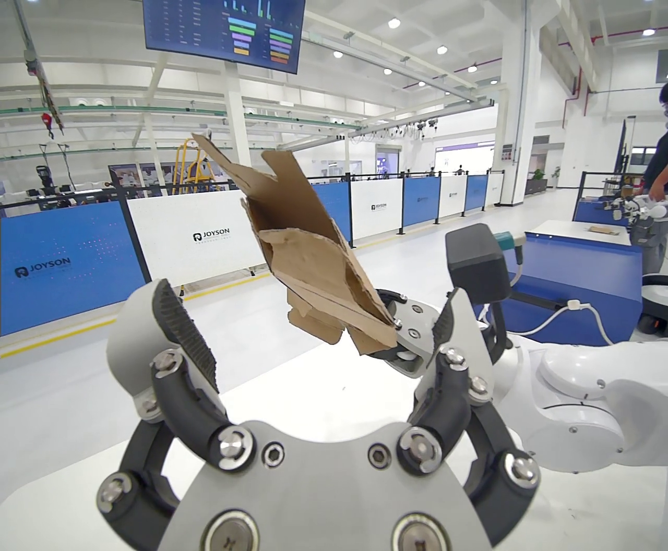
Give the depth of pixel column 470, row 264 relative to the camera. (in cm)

about 17.2cm

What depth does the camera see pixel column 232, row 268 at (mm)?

about 2887mm

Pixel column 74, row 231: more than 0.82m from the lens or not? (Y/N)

Y

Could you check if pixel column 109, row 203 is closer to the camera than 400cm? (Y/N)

Y

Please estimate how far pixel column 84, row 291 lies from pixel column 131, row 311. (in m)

about 2.790m

